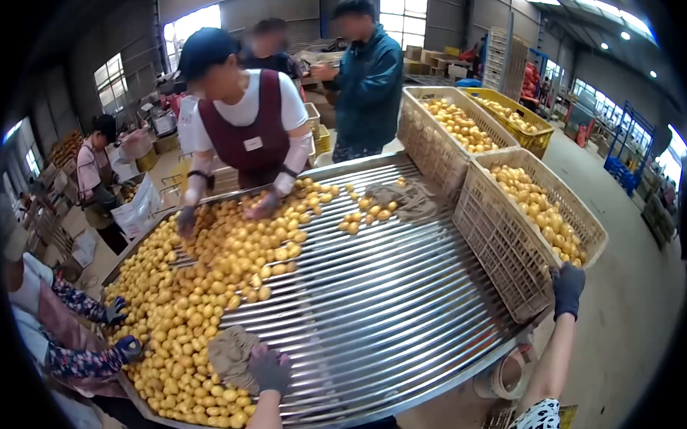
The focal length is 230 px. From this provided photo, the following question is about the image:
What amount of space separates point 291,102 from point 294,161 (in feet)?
0.740

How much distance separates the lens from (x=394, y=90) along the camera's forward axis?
1094 millimetres

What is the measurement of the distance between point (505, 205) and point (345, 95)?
0.967m

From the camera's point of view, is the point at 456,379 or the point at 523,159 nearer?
the point at 456,379

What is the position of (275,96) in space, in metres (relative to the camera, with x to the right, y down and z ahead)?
(-0.239, -0.410, 0.696)

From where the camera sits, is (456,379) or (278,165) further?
(278,165)

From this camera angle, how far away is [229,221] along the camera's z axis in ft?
2.899

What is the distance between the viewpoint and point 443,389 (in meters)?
0.410

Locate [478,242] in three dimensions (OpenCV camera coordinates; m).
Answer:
(0.477, 0.102, 0.710)

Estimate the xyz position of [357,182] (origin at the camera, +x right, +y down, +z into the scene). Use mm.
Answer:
(63, -146, 1045)

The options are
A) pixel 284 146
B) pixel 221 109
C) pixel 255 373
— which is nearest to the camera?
pixel 255 373

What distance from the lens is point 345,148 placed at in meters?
1.553

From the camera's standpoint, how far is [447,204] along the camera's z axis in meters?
0.883

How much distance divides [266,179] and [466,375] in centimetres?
101.0

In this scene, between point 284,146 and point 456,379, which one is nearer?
point 456,379

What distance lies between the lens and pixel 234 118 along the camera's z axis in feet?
2.256

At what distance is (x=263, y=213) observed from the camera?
2.804 ft

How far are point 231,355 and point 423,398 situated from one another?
51.4 cm

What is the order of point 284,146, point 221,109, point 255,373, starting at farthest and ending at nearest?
point 284,146 → point 221,109 → point 255,373

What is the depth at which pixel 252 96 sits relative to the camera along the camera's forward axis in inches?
26.30

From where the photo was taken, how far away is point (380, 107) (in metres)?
1.208

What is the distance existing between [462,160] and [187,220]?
110.3 cm

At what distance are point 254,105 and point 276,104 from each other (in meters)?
0.079
